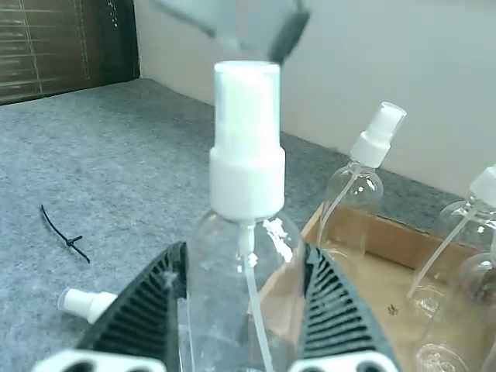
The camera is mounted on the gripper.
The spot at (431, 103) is 10 centimeters above the table.
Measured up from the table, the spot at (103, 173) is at 0 centimeters.
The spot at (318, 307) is 14 centimeters above the table.
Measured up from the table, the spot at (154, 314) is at 14 centimeters.
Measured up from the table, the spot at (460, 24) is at 18 centimeters.
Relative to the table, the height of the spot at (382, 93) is 9 centimeters.
